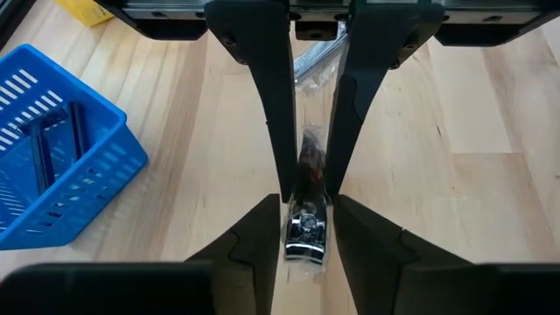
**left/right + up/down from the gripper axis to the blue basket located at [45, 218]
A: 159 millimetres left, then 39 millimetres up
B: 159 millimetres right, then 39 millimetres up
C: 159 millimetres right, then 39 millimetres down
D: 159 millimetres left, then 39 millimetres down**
D

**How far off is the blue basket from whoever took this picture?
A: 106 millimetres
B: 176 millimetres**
B

